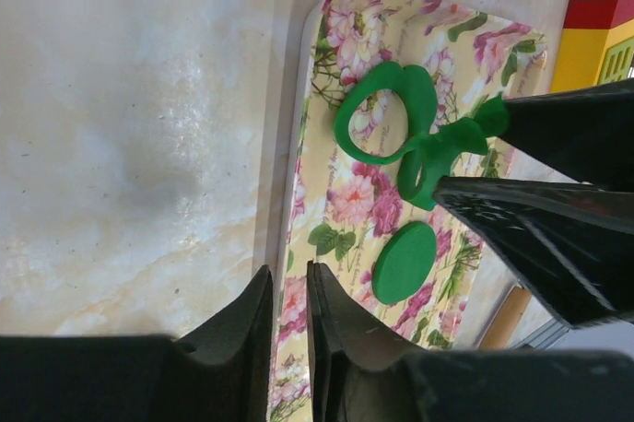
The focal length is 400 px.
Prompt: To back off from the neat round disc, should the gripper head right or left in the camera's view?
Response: left

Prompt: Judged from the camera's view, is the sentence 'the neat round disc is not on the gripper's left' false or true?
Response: true

